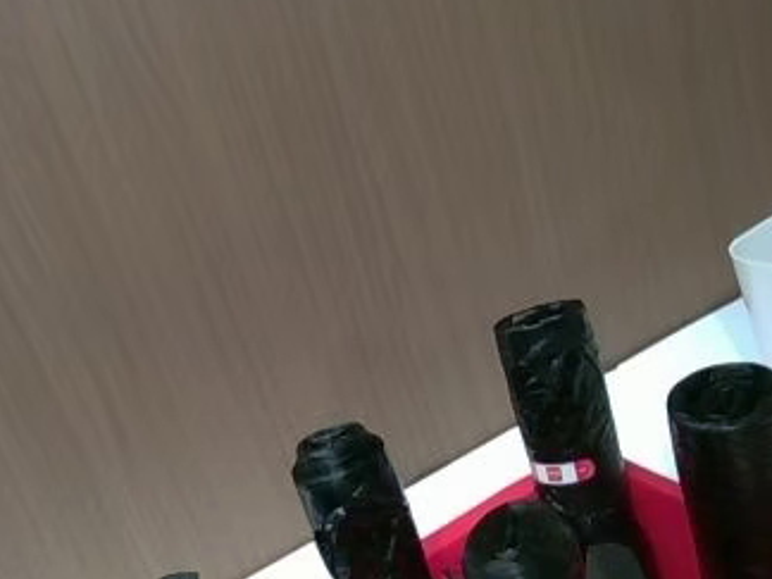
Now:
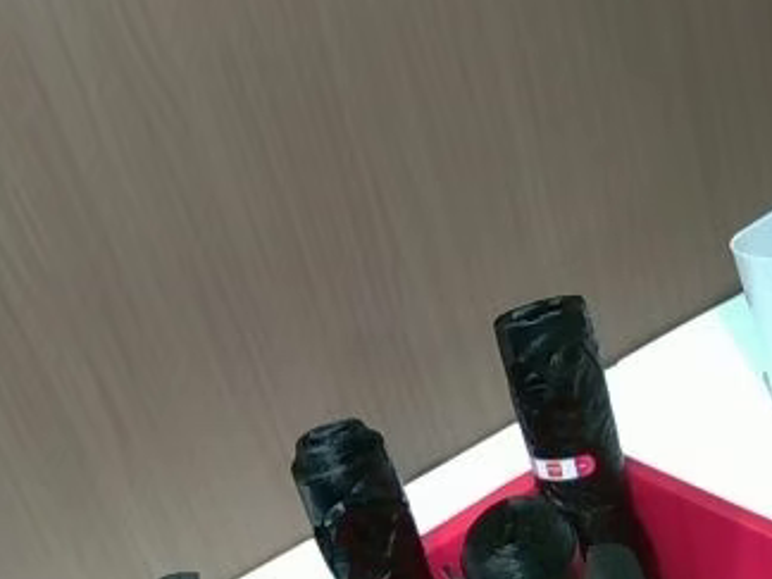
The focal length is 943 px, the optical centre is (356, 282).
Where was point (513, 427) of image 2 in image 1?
[513, 431]
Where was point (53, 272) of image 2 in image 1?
[54, 275]
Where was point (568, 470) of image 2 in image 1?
[568, 474]
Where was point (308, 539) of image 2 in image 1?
[309, 543]
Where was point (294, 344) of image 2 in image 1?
[294, 347]
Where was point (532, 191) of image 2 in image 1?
[532, 195]
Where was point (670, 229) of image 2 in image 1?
[670, 233]
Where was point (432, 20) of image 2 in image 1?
[433, 24]
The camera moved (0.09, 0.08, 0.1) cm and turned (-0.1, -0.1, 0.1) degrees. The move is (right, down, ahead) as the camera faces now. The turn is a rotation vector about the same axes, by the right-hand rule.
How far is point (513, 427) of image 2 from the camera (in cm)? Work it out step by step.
Match in image 1: (513, 431)
Lens distortion: small
Corrected for the turn = (513, 431) rotated by (0.1, 0.1, -0.1) degrees = (515, 429)
Disparity in x = 515 - 513 = 2 px, too small to triangulate
Depth ≈ 68.1 cm
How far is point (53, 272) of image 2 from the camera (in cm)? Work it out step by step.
Match in image 1: (54, 275)
Lens distortion: small
Corrected for the turn = (54, 275) rotated by (0.1, 0.1, -0.1) degrees = (56, 274)
Disparity in x = 56 - 53 = 3 px, too small to triangulate
Depth ≈ 52.1 cm
